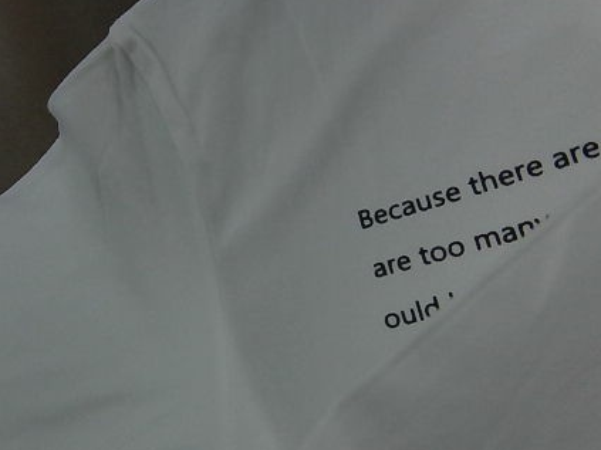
1. Looking at this photo, what's the depth of the spot at (327, 71)? Reply in plain English.
The spot at (327, 71) lies at roughly 31.0 cm from the camera.
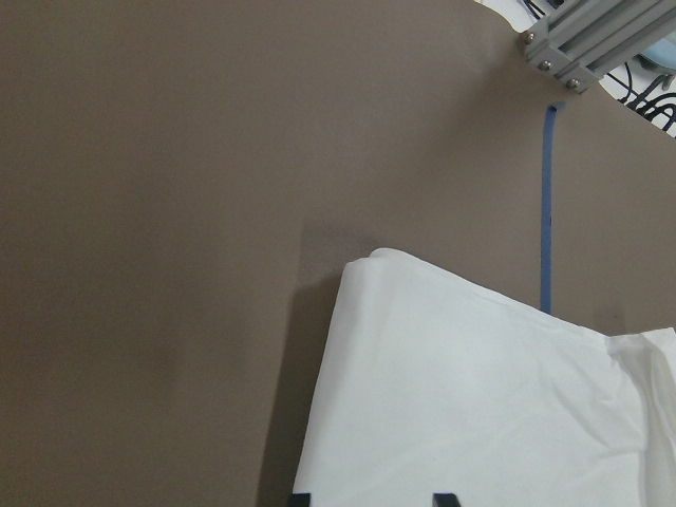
2. Looking at this photo, what's the depth of the spot at (348, 445)? Reply in plain English.
The spot at (348, 445) lies at roughly 24.3 cm from the camera.
